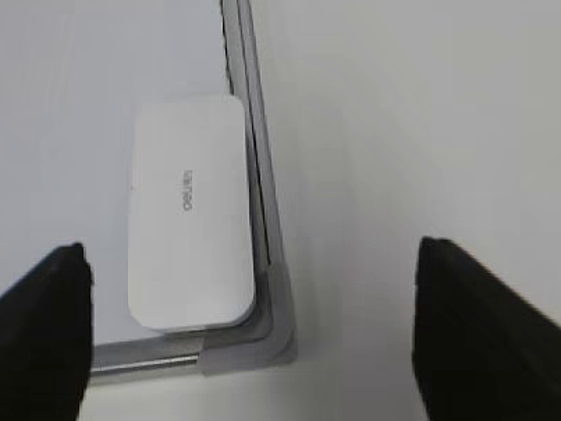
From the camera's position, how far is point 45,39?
0.436 metres

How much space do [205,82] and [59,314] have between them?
0.324 m

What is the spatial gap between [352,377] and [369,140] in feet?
0.435

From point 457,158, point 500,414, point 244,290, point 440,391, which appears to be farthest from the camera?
point 457,158

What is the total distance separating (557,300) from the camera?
1.126 feet

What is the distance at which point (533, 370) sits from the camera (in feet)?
0.274

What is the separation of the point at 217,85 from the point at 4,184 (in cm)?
13.6

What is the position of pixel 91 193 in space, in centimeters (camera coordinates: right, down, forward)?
(-10.6, -1.0, 38.0)

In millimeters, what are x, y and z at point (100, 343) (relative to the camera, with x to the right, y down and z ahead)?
(-88, 65, 340)

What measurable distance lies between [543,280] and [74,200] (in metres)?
0.249

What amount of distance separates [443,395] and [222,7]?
1.213 ft

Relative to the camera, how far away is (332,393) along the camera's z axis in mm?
330

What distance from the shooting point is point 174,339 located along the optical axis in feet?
1.099

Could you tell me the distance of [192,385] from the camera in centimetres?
33.5

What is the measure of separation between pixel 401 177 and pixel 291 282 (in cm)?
8.5

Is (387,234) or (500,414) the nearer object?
(500,414)

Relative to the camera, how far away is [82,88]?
41.5 centimetres

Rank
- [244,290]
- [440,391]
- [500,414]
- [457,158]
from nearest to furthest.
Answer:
[500,414], [440,391], [244,290], [457,158]

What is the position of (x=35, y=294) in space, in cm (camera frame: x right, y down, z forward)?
(-3.4, 1.2, 9.6)

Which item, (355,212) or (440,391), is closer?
(440,391)

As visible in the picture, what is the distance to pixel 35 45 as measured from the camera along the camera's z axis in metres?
0.434

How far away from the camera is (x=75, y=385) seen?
0.111 metres

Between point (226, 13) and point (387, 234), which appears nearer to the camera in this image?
point (387, 234)
